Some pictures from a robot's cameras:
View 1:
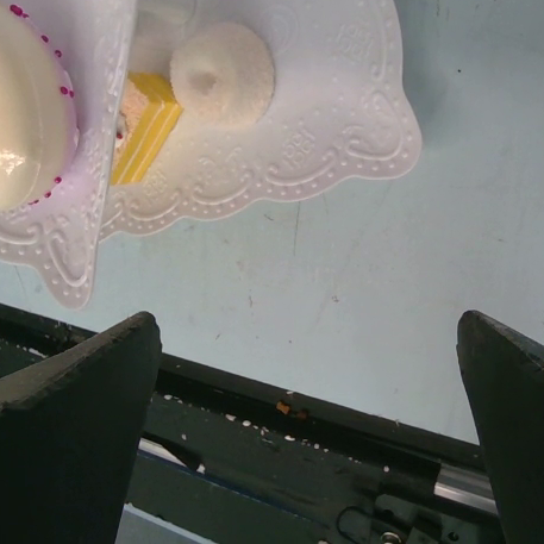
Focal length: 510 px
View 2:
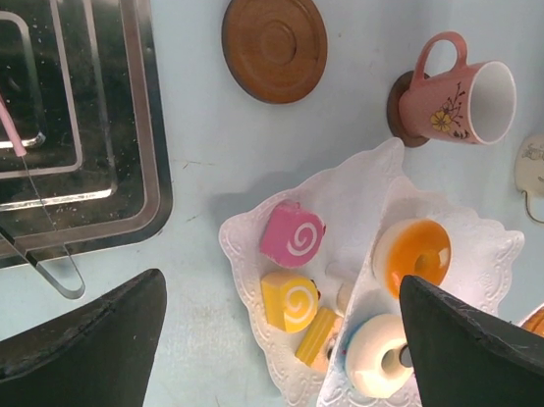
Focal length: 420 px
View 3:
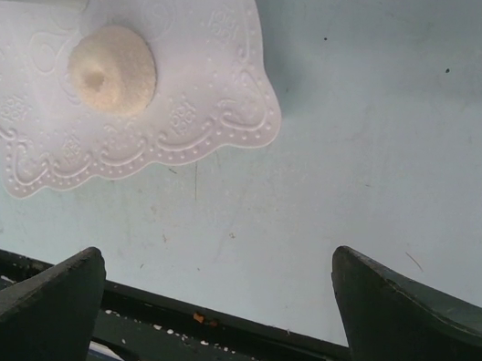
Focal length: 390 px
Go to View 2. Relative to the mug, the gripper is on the left.
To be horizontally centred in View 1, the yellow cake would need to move right.
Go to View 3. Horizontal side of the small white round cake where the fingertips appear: right
